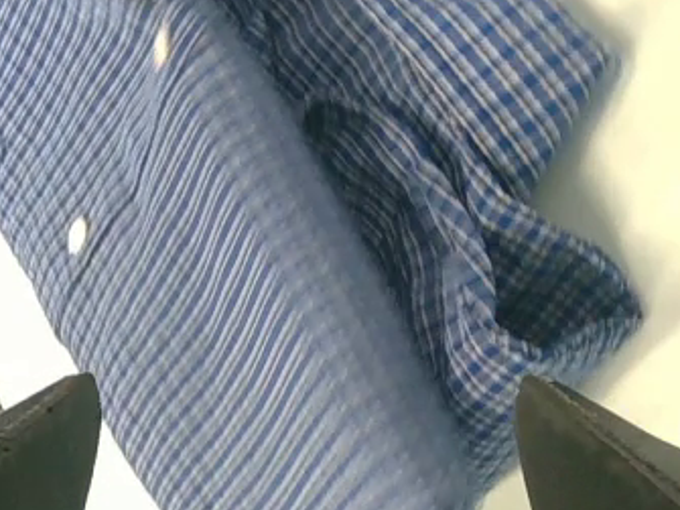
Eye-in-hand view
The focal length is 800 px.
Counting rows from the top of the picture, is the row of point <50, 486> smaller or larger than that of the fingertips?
larger
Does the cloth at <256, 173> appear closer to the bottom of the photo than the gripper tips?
no
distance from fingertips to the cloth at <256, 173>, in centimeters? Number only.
12.7
